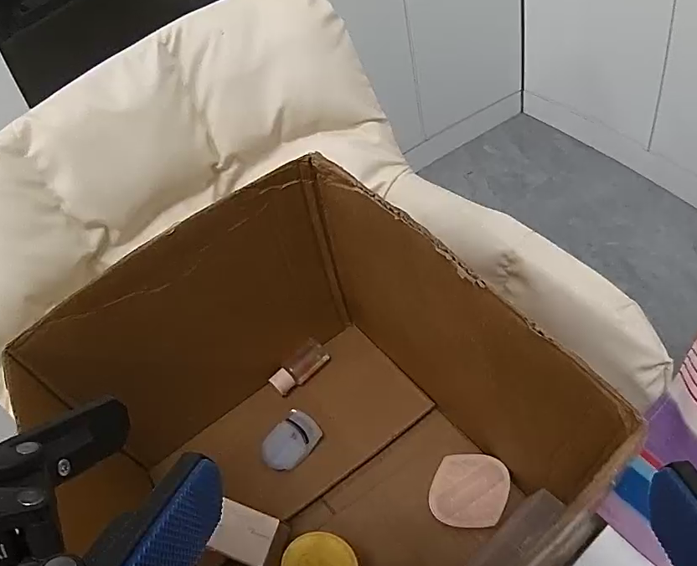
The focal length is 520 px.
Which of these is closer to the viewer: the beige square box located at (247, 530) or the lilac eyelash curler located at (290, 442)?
the beige square box
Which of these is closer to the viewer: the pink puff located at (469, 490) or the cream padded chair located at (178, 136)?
the pink puff
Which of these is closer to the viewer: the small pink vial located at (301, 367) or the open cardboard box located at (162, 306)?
the open cardboard box
